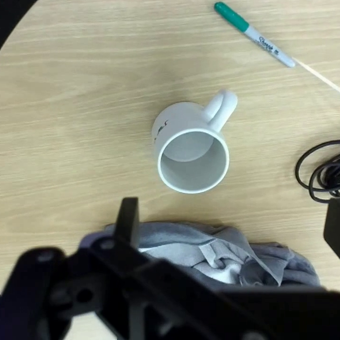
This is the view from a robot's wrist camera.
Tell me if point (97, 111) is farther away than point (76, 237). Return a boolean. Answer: false
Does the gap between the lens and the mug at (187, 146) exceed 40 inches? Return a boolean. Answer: false
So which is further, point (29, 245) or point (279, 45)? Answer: point (29, 245)
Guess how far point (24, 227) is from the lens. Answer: 22.3 inches
